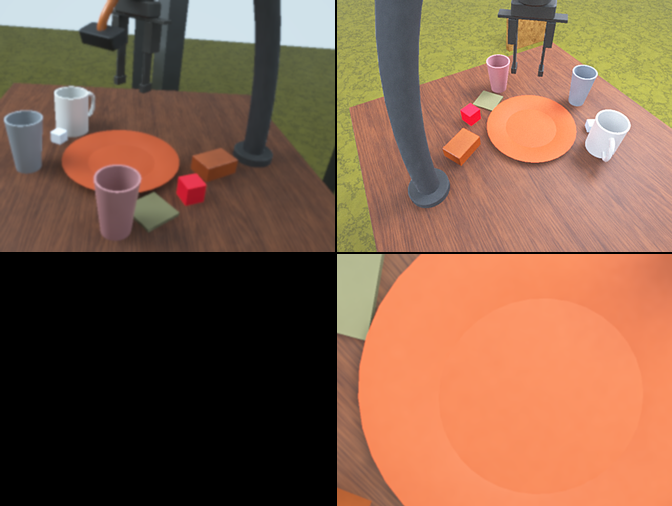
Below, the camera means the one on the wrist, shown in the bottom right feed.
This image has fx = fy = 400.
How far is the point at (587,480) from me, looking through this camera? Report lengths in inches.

11.6

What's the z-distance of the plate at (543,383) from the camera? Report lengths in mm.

277

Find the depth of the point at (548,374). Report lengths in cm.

27.6

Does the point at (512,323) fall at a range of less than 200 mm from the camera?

no

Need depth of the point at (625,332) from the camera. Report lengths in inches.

10.5

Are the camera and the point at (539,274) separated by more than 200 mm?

yes

